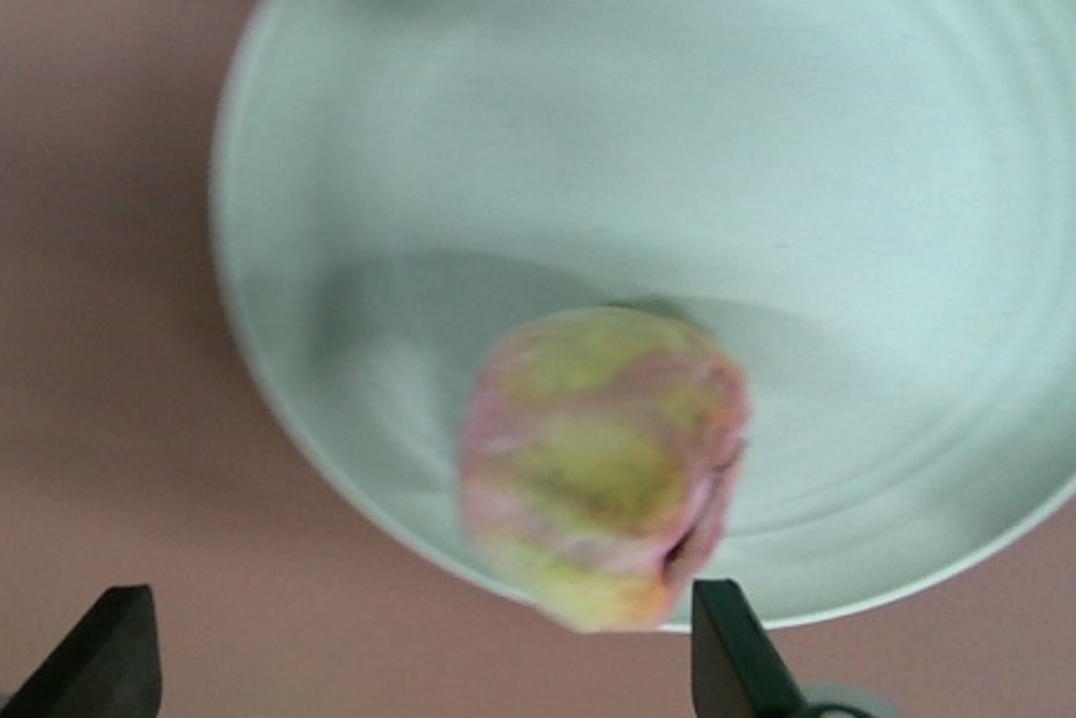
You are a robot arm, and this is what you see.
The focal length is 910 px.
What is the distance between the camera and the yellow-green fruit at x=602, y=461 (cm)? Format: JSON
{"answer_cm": 18.9}
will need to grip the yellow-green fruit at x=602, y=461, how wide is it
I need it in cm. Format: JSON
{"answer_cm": 6.2}
